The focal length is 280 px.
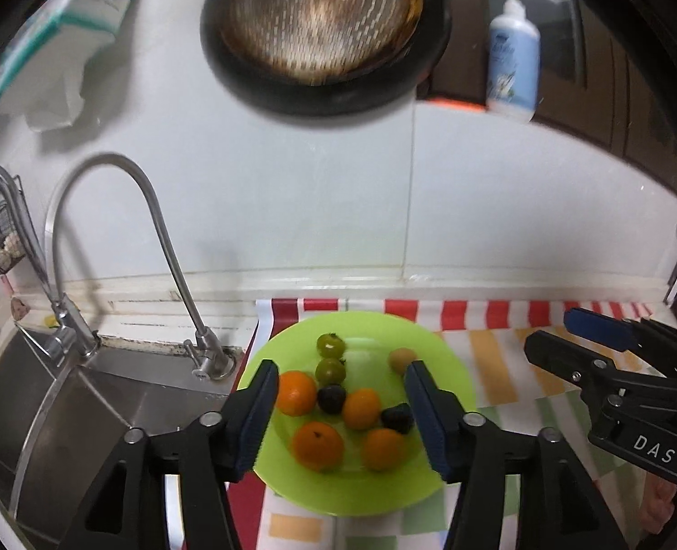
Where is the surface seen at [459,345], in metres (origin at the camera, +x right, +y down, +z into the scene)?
(0.141, 0.081, 0.295)

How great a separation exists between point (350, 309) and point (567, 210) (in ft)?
1.04

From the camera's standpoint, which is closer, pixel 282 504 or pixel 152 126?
pixel 282 504

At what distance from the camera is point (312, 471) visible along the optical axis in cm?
17.7

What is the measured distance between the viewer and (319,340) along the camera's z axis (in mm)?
277

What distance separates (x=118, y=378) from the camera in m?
0.28

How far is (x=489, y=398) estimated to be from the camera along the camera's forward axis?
23.3cm

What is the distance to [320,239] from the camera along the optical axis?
311mm

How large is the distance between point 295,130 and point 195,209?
14.7 cm

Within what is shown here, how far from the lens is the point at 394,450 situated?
0.579ft

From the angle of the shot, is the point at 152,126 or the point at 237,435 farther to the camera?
the point at 152,126

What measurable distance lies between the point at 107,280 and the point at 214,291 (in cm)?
22.9

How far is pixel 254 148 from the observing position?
252 mm

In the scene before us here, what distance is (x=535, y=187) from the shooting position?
0.839 feet

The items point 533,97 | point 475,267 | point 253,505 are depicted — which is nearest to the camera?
point 253,505

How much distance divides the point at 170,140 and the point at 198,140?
0.04 meters

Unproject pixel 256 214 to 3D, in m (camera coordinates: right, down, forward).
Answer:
(-0.090, -0.068, 0.294)

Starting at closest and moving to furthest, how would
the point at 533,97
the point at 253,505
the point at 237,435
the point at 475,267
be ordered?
the point at 237,435
the point at 253,505
the point at 533,97
the point at 475,267

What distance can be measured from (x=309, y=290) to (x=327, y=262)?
1.56 inches

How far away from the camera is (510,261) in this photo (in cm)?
31.4

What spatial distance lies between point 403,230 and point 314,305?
5.33 inches

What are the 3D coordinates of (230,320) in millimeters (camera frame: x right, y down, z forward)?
(-144, 59, 347)

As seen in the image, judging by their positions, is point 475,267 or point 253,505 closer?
point 253,505
